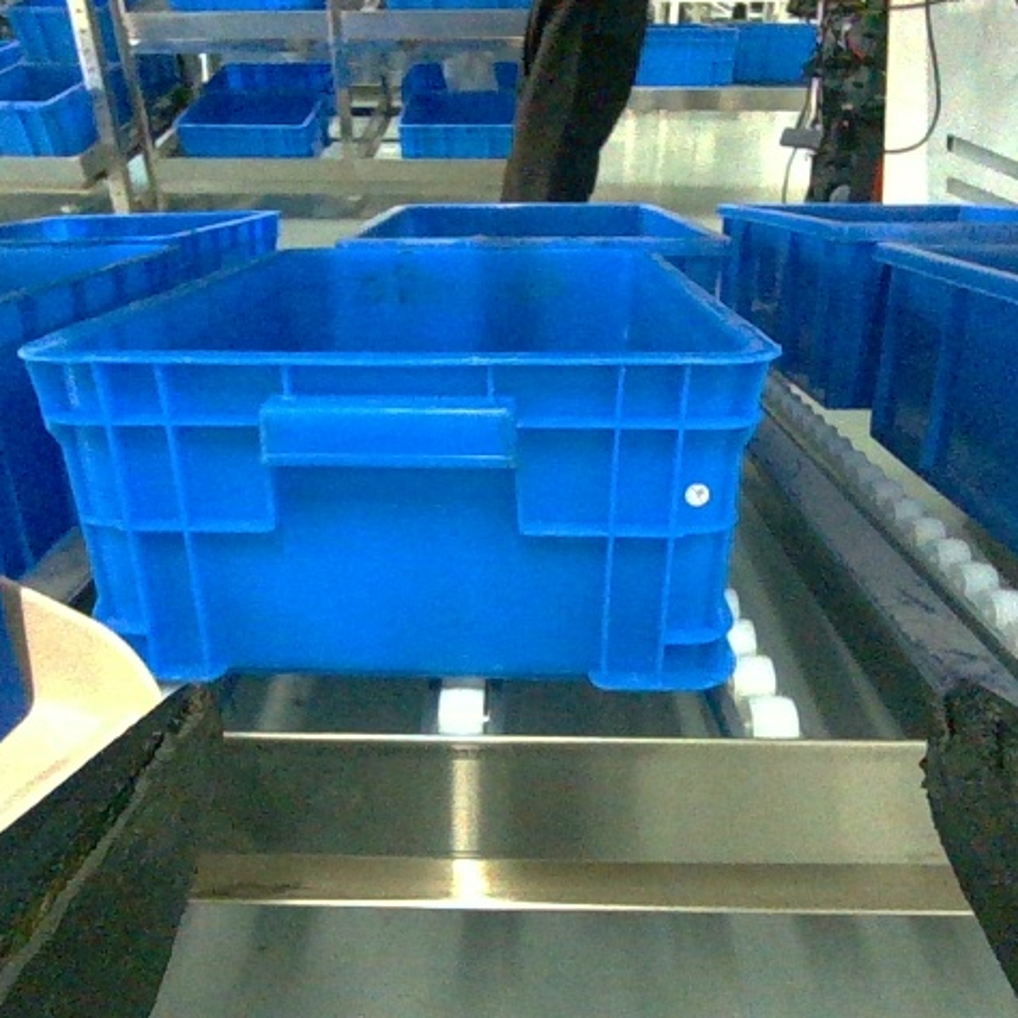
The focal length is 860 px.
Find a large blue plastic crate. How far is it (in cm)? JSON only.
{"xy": [355, 460], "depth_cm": 34.7}
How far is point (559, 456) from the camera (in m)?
0.36
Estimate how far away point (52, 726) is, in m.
0.27
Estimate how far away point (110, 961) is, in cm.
7.7
